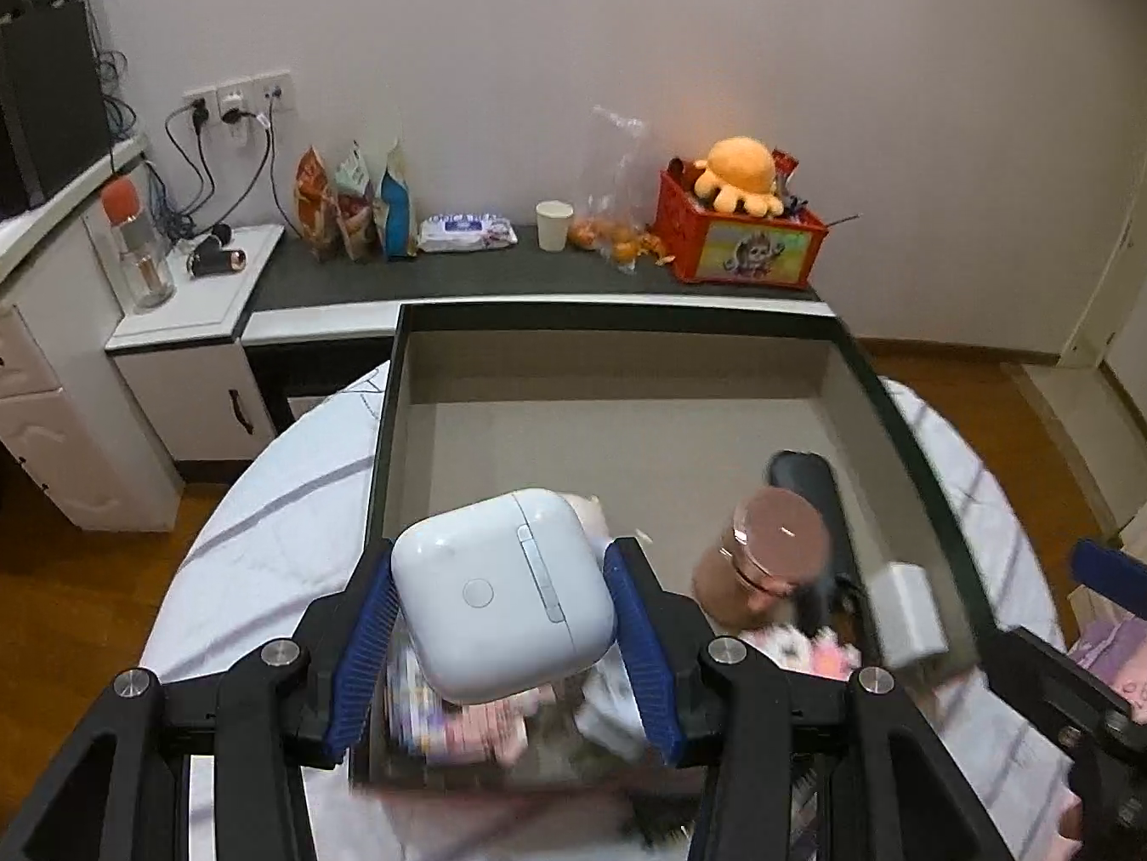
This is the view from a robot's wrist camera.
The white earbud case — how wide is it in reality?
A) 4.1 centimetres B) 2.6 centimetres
A
